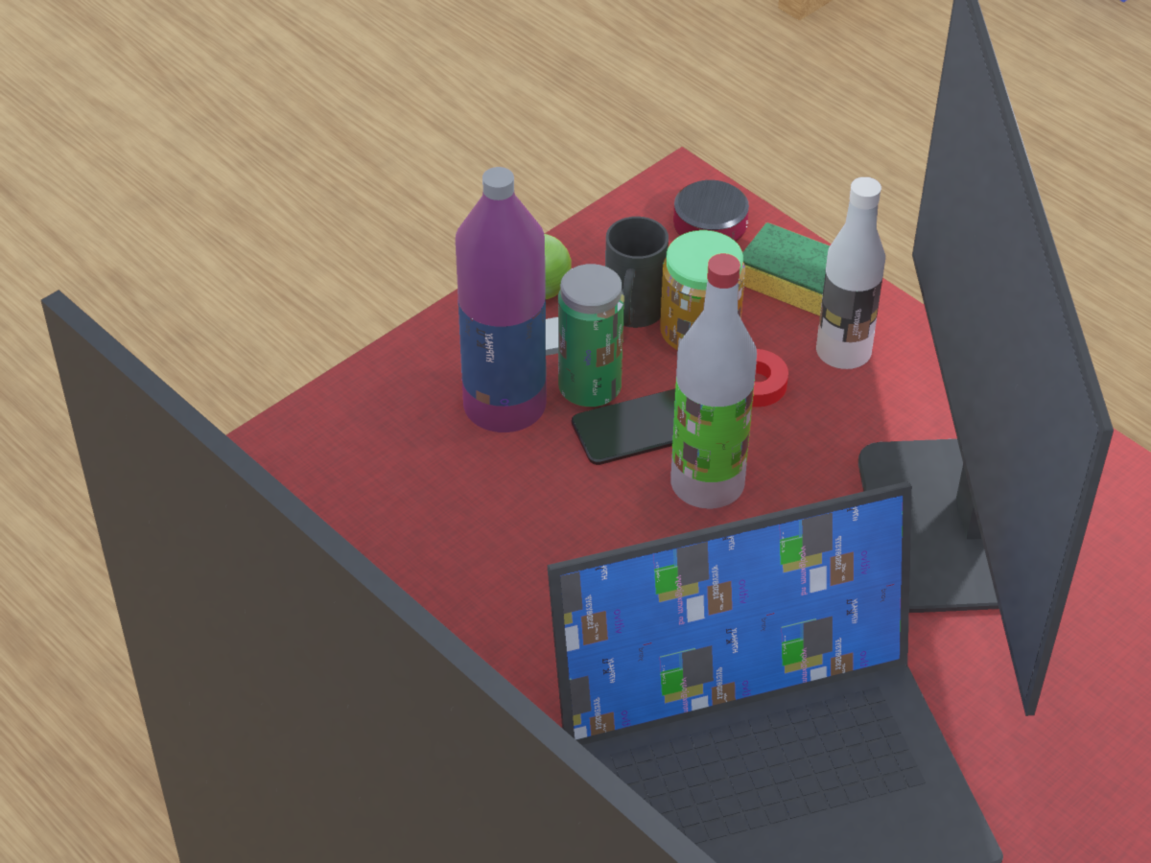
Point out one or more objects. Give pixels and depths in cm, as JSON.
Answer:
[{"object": "laptop", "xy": [767, 688], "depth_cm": 198.2}, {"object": "mug", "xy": [638, 267], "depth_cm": 227.4}]

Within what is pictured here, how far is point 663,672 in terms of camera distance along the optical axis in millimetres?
1935

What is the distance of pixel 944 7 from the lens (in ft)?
13.87

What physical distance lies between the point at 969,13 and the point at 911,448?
0.47 m

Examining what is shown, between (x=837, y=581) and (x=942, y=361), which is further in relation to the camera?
(x=942, y=361)

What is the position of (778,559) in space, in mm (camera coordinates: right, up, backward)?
(181, -114, -1904)

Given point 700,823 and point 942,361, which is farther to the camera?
point 942,361

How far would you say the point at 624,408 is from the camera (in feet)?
7.37

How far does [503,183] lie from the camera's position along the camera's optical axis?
6.655 ft

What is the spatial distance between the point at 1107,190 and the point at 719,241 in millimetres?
1794

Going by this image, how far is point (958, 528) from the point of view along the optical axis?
213.3cm

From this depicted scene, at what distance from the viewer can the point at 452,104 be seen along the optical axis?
401.4 cm

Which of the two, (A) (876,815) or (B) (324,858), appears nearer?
(A) (876,815)

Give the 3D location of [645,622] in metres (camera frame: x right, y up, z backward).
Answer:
(0.062, -0.170, -1.898)

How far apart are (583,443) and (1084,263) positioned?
1773 millimetres

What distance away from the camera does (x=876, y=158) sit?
12.833ft

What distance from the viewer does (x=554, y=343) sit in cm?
232.2

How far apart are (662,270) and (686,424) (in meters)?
0.27
